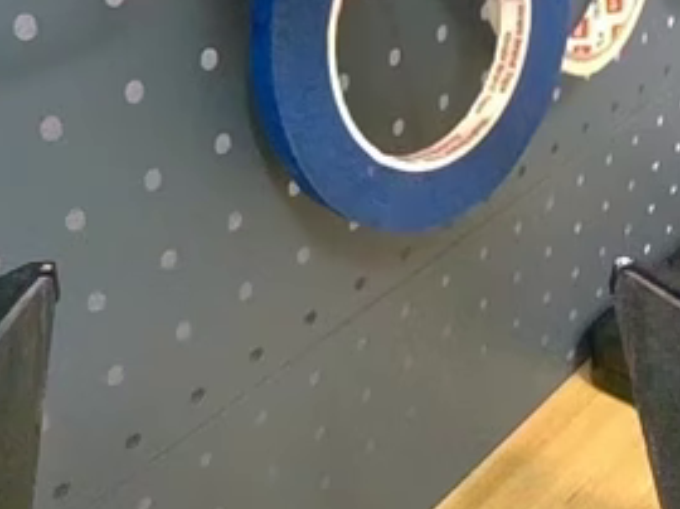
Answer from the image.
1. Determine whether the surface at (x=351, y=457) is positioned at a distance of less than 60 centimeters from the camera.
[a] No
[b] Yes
[b] Yes
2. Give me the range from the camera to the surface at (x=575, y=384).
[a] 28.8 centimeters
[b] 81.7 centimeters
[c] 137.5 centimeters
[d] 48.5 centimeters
[d] 48.5 centimeters
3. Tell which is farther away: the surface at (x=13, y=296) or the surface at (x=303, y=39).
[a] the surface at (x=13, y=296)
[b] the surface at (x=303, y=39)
[b] the surface at (x=303, y=39)
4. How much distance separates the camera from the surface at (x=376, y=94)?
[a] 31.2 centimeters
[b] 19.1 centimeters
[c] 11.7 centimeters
[a] 31.2 centimeters
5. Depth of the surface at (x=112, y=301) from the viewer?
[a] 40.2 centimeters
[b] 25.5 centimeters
[b] 25.5 centimeters
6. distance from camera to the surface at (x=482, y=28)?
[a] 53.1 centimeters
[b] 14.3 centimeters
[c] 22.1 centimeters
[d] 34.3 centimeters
[d] 34.3 centimeters
